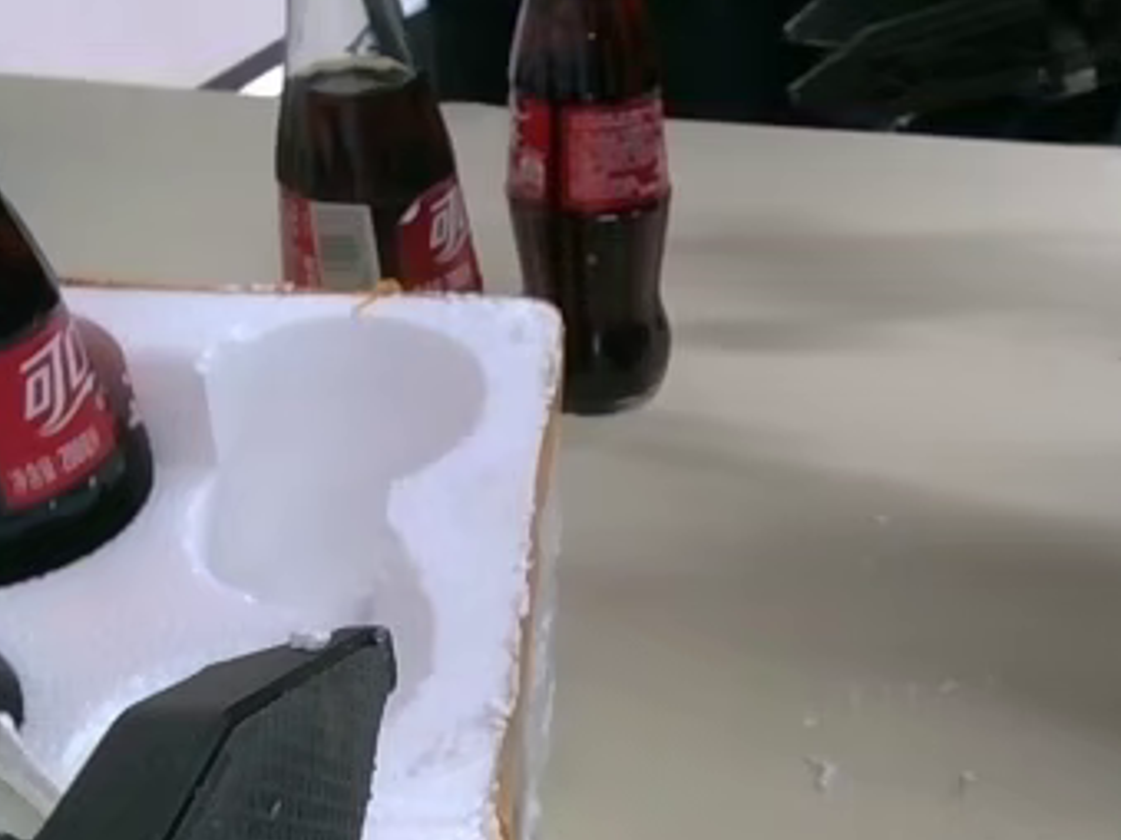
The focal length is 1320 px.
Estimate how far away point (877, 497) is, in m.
0.42
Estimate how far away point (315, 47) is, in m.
0.33
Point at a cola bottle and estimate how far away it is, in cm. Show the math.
Pixel: (583, 81)
Opposite edges: (514, 122), (663, 122)
Apparent size = 663 - 514 = 149 px
Physical size: about 4.6 cm
Depth = focal length * physical size / apparent size = 1320 * 4.6 / 149 = 40.8 cm
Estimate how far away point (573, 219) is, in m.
0.42
